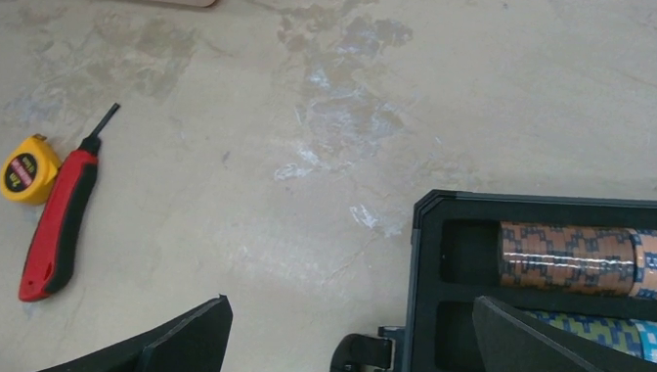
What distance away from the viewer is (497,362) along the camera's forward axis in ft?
0.384

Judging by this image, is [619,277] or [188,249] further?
[188,249]

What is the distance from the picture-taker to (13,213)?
1.465ft

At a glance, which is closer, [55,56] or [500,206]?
[500,206]

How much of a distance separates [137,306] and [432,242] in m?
0.267

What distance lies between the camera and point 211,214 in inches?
14.89

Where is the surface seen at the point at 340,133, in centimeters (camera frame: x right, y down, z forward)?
(1.1, -4.4, 36.1)

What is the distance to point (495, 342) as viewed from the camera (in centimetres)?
11.8

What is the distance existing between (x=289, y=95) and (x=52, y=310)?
295 mm

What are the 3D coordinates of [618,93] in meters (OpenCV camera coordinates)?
(0.217, -0.069, 0.302)

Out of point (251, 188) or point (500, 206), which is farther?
point (251, 188)

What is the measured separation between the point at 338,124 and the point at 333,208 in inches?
2.84

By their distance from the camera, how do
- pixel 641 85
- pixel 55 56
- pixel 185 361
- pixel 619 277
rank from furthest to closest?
1. pixel 55 56
2. pixel 641 85
3. pixel 619 277
4. pixel 185 361

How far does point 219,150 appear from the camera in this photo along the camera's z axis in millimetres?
393

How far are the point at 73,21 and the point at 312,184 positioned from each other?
1.159ft

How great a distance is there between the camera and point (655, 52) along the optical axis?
0.301m

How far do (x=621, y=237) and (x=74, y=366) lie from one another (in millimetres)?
252

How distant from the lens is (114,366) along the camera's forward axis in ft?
0.262

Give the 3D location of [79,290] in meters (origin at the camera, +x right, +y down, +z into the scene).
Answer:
(-0.227, 0.095, 0.399)

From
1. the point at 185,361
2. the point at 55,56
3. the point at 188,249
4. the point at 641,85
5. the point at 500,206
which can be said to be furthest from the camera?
the point at 55,56

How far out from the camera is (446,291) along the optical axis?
0.835 ft

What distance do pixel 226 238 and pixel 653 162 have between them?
1.095ft

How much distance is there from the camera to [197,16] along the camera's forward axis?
0.443 meters
